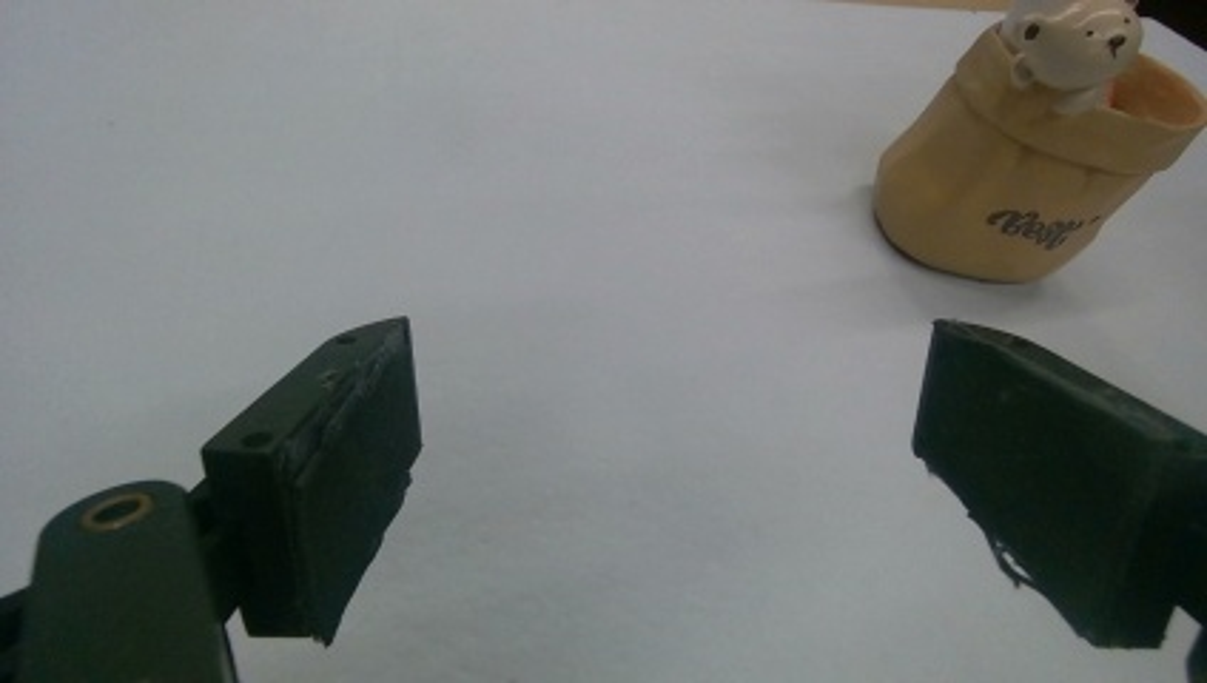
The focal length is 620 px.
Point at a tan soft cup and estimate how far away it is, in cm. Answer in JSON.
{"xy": [1009, 177], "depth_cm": 21.6}
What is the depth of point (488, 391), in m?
0.182
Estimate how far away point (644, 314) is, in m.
0.212
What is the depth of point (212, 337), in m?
0.177
